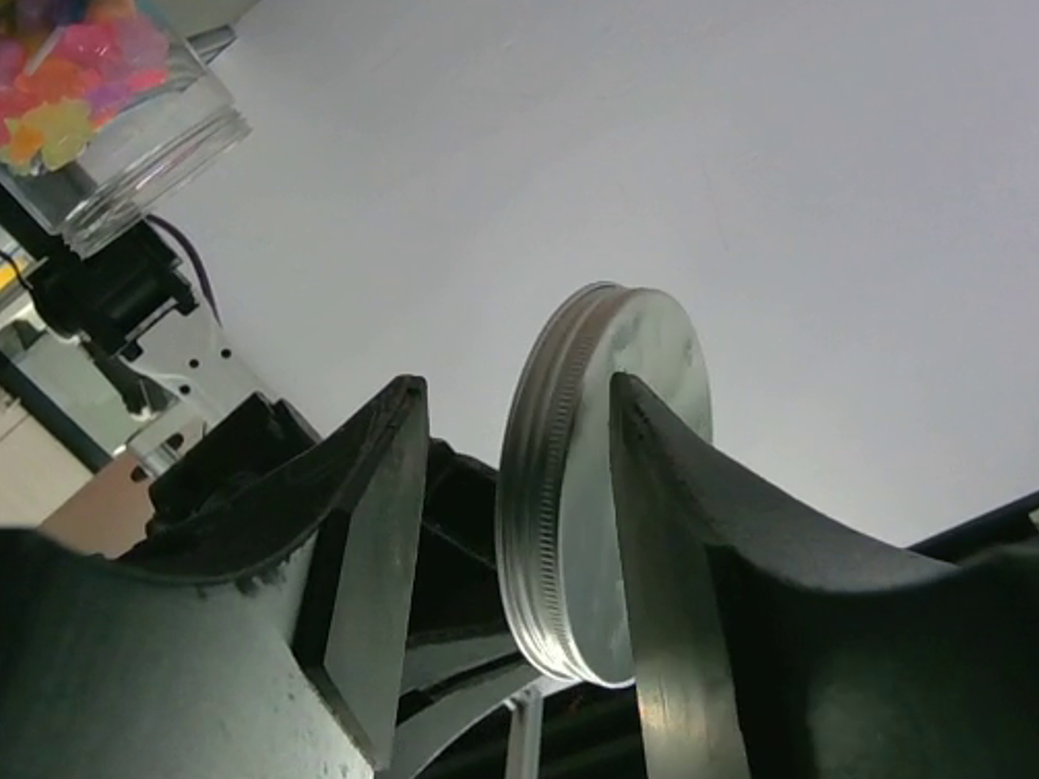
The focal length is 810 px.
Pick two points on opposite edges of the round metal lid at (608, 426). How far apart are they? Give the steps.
Actual span ≈ 7.8 cm
Opposite edges: (532, 664), (652, 292)
Apparent span = √((652 − 532)² + (664 − 292)²) = 391 px
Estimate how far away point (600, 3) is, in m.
0.744
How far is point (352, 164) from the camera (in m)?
0.841
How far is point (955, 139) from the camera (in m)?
0.759
